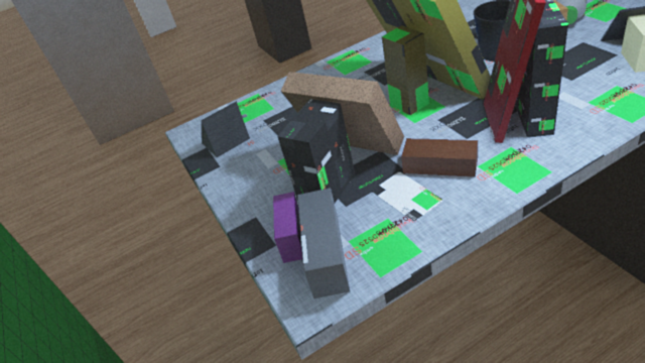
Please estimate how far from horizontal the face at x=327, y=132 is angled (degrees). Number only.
90

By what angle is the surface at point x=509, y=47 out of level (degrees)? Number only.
78

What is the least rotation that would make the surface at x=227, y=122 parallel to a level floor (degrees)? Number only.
90

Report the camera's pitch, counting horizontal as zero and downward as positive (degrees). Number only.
41

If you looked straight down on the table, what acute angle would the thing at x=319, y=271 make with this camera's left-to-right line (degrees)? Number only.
84

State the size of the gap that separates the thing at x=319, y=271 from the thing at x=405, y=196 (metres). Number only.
0.06

